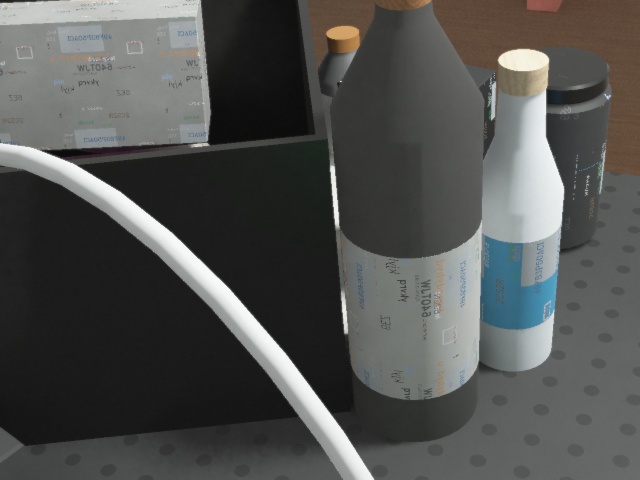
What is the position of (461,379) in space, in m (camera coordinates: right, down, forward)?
(0.092, 0.091, 0.633)

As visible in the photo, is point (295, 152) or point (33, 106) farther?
point (33, 106)

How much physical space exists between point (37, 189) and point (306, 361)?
21.0 cm

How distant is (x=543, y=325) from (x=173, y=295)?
0.857 feet

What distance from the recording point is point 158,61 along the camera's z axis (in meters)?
0.729

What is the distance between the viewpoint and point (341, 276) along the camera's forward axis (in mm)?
804

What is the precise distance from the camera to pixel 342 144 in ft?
1.781

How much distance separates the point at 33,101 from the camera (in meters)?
0.738

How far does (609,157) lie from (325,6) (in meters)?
1.408

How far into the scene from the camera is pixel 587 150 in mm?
752

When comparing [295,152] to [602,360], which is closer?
[295,152]

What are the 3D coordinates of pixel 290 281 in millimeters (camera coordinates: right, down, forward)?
(-19, 26, 610)

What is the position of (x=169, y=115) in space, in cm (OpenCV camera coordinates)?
(-11.6, -9.6, 75.0)

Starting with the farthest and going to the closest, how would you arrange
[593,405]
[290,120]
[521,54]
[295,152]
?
[290,120] > [593,405] > [521,54] > [295,152]

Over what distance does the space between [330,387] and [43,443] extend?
205 millimetres

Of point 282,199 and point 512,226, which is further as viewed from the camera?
point 512,226

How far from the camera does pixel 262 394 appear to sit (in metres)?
0.665

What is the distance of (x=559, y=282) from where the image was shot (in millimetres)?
778

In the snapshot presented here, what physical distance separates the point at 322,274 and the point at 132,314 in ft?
0.407

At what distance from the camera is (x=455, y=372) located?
0.625 metres

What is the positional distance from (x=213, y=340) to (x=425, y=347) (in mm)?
139

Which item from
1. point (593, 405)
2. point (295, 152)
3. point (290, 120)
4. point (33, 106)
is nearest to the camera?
point (295, 152)

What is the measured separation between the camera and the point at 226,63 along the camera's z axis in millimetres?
947
